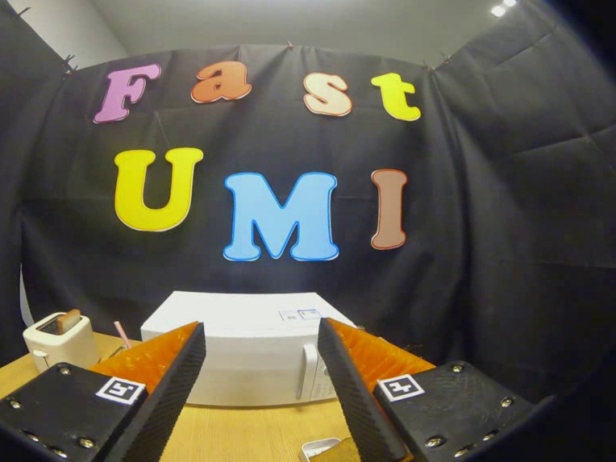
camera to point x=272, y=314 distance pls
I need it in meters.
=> 0.56
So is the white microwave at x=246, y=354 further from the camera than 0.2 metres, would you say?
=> Yep.
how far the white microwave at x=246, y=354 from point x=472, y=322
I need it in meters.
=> 0.78
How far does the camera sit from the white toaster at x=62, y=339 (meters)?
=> 0.34
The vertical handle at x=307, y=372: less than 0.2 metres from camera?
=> Nope.
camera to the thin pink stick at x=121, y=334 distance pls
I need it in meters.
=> 0.51
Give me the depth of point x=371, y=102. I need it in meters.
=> 0.92
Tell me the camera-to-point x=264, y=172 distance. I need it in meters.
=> 0.80
